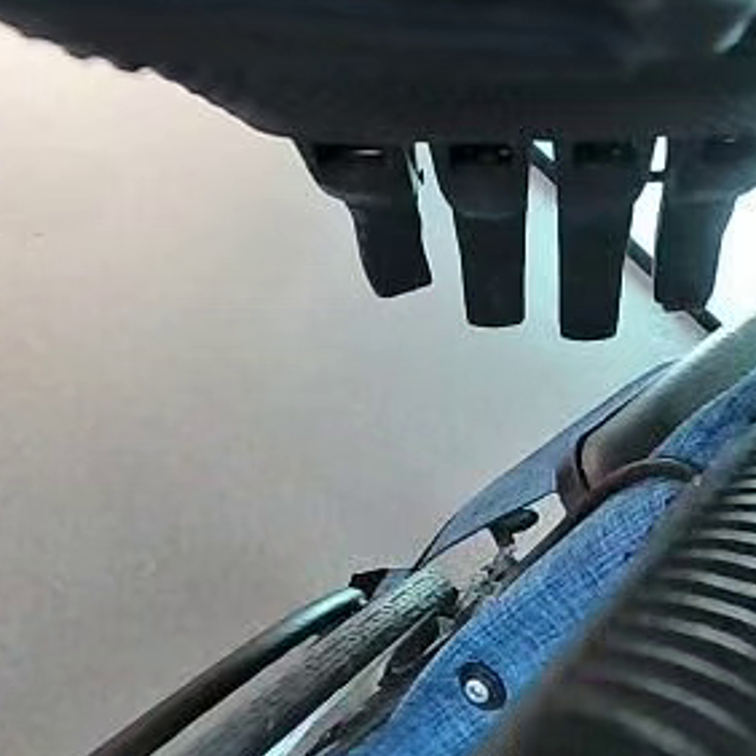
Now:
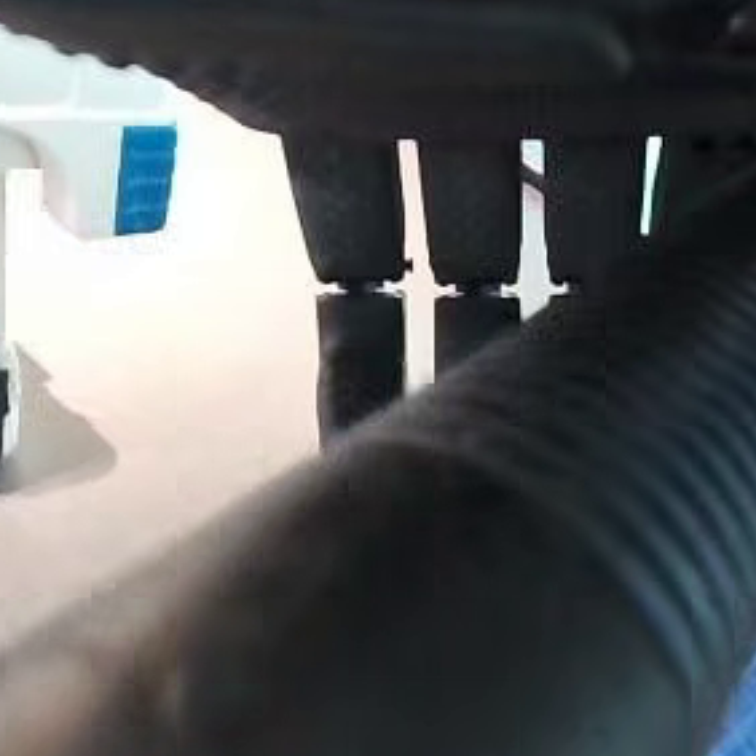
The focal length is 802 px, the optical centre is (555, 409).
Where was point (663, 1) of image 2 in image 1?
on the gripper
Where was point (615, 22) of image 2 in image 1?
on the gripper
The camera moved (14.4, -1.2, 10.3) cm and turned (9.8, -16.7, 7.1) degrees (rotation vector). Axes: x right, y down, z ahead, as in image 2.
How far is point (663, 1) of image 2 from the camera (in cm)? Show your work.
Match in image 1: it moves with the camera, so can't triangulate
Estimated depth ≈ 5.6 cm
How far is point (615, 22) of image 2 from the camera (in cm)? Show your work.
Match in image 1: it moves with the camera, so can't triangulate
Estimated depth ≈ 5.8 cm
